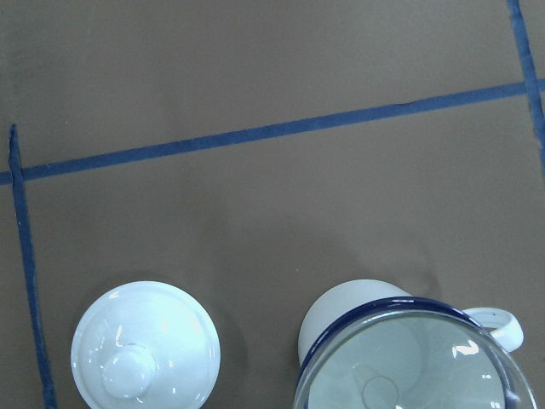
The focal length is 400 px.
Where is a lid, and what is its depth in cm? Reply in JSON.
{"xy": [146, 342], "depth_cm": 27.2}
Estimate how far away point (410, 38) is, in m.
0.299
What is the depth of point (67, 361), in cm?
29.7
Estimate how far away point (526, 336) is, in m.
0.291
